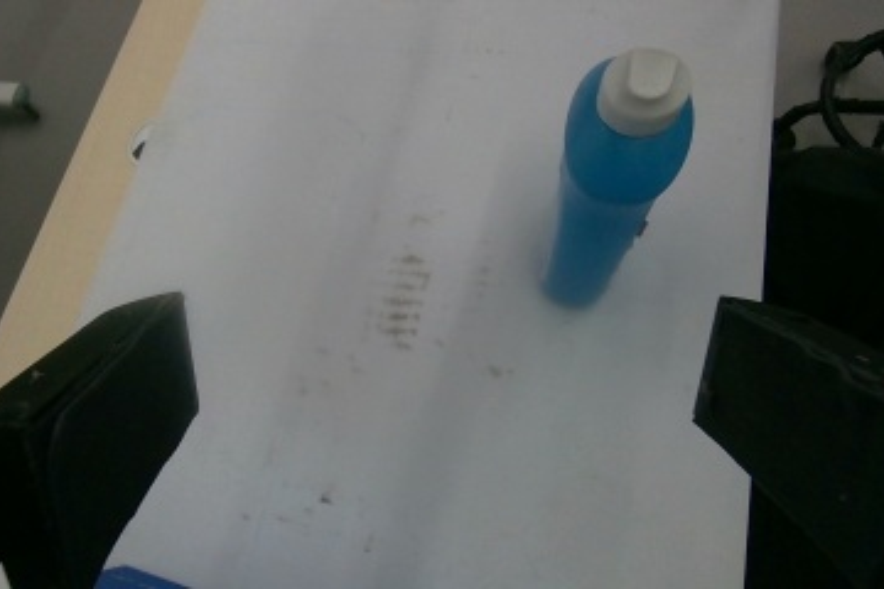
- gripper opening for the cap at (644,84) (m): 0.031
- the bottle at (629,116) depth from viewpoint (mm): 204
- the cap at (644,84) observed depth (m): 0.194
